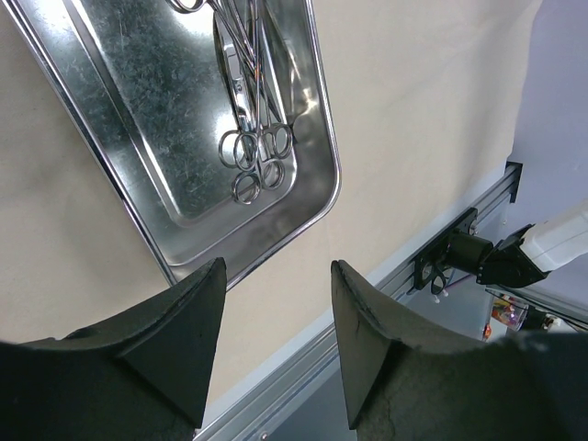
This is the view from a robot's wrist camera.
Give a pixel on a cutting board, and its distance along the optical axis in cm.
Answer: I can't find the cutting board in this picture.
distance camera point [79, 221]
Use a full sentence.
Answer: From where the picture was taken, point [79, 221] is about 21.1 cm away.
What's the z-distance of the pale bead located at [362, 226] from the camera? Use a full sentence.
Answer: No pale bead in view, so I can't say.
